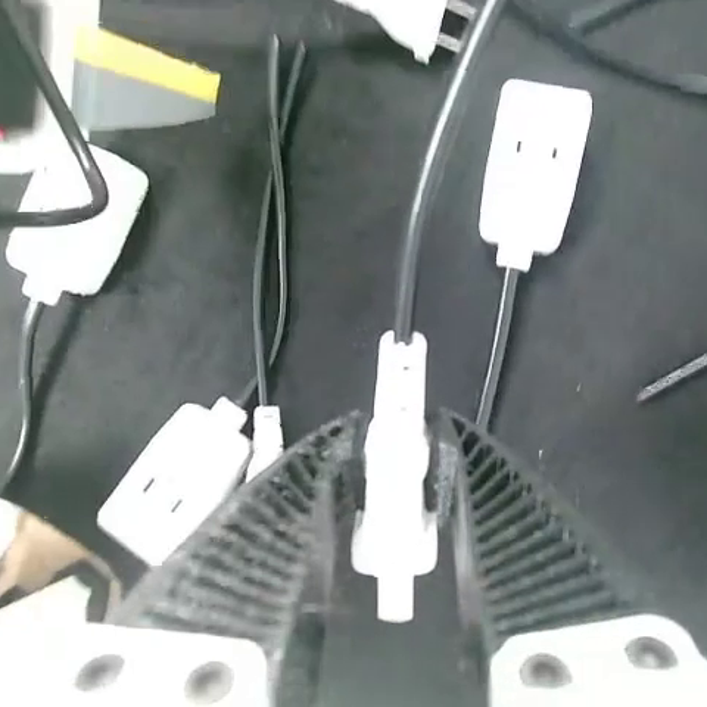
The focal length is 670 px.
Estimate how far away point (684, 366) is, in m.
0.233
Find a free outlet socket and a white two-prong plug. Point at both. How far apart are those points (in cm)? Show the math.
Free outlet socket: at (533, 155), depth ≈ 21.8 cm
White two-prong plug: at (396, 494), depth ≈ 12.3 cm
Difference across the image ≈ 9.7 cm
Depth difference = 21.8 - 12.3 = 9.5 cm
Total distance = √(difference across the image² + depth difference²) = √(9.7² + 9.5²) = 13.6 cm
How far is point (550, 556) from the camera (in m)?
0.094
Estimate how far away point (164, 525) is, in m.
0.223
